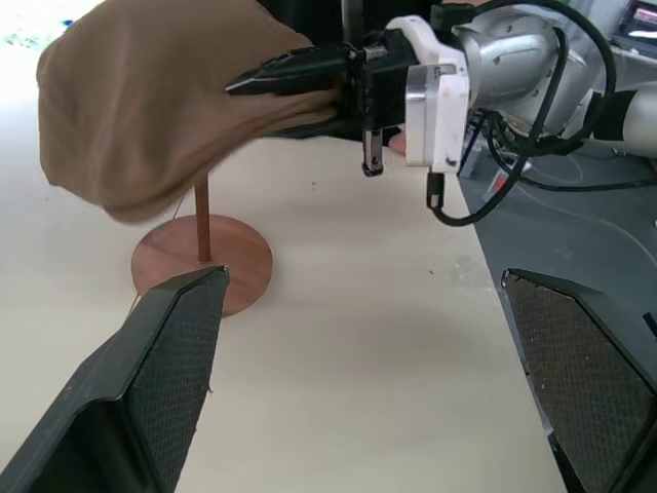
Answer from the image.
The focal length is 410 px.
**Question:** How do the point at x=149, y=55 and the point at x=520, y=129 compare, which is closer to the camera?
**Answer:** The point at x=149, y=55

**Question:** How do the point at x=73, y=69 and the point at x=170, y=282 compare, which is closer to the camera?
**Answer:** The point at x=170, y=282

**Question:** Estimate how far from the lens the point at x=150, y=44 is.
**Answer:** 22.0 centimetres

**Question:** Distance of the point at x=73, y=69 relative to the point at x=520, y=129?
**Answer:** 30.4 centimetres

**Question:** So how far away from us is the point at x=364, y=114 in this picture?
**Answer:** 24.7 centimetres

**Question:** Estimate how far from the lens the point at x=272, y=73 is.
**Answer:** 22.9 centimetres

**Question:** how far apart the point at x=272, y=73 and the point at x=150, y=44
**Answer:** 6.8 centimetres

